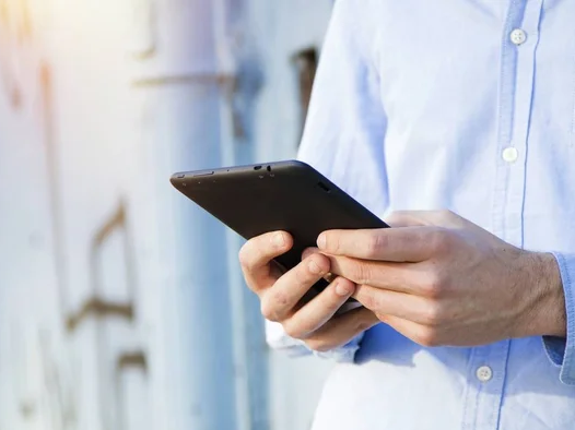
* **the black tablet observed depth (cm):** 102.9
* **the spot at pixel [520, 32] camera range (cm):** 110.2
* **the spot at pixel [292, 301] distance from viewpoint (cm):** 108.8
* **lens-to-spot at pixel [389, 263] distance (cm):** 100.4
* **the spot at pixel [382, 153] camera depth (cm):** 121.3
* **line length the spot at pixel [389, 263] to the black tablet seen at [276, 202] (cm):** 9.6
